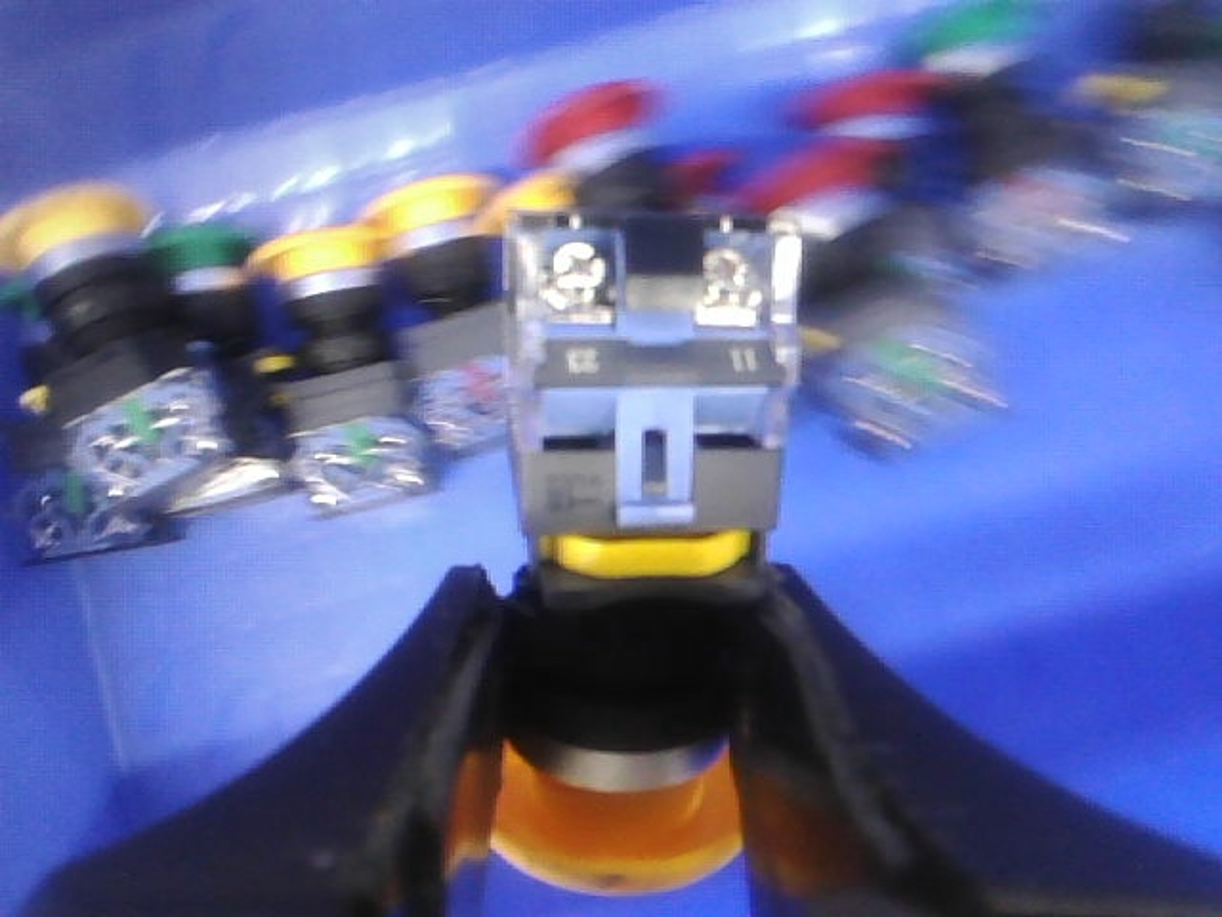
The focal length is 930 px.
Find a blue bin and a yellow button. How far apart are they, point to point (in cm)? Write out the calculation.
Blue bin: at (1028, 564), depth ≈ 27.9 cm
Yellow button: at (65, 214), depth ≈ 22.8 cm
Offset in the image plane ≈ 27.1 cm
Depth offset = 27.9 - 22.8 = 5.1 cm
Straight-line distance = √(offset in the image plane² + depth offset²) = √(27.1² + 5.1²) = 27.6 cm
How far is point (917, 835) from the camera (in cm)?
6.4
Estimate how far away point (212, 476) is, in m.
0.247
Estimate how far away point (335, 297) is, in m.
0.256
